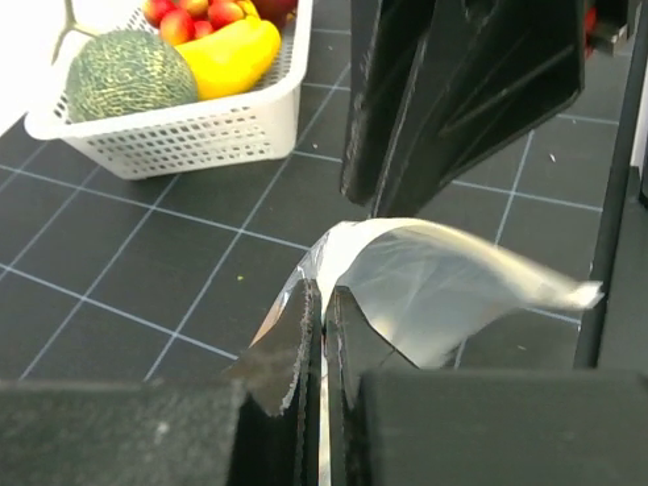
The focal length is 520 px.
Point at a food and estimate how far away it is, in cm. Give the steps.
Pixel: (128, 71)
Edges: (65, 83), (186, 61)
Size in pixels = sqrt((186 - 65)^2 + (83 - 61)^2) = 123 px
Actual size ≈ 10.7 cm
Depth = focal length * actual size / size in pixels = 520 * 10.7 / 123 = 45.2 cm
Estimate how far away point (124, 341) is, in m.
0.42
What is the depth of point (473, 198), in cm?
43.8
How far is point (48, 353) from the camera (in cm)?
42.8
